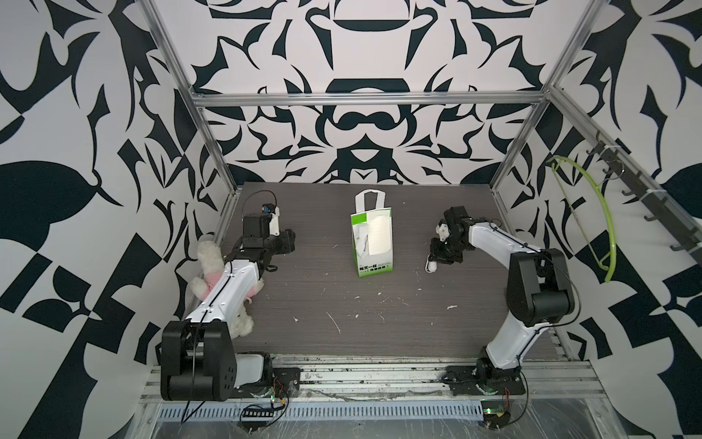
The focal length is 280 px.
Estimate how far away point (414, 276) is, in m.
0.963
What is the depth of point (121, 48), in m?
0.676
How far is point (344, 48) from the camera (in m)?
0.840
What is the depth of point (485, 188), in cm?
125.7
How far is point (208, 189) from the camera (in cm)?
108.6
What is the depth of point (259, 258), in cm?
61.8
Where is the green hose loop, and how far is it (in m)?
(553, 158), 0.909 m
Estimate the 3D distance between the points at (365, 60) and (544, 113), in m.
0.654
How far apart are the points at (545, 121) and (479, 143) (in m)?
0.222
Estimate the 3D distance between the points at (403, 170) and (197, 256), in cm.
85.9
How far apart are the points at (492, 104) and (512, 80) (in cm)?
9.2
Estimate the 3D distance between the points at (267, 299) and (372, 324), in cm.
35.0
